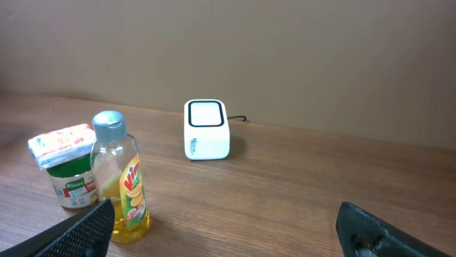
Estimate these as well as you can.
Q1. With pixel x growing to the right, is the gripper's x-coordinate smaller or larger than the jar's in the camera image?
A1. larger

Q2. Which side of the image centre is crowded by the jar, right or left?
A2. left

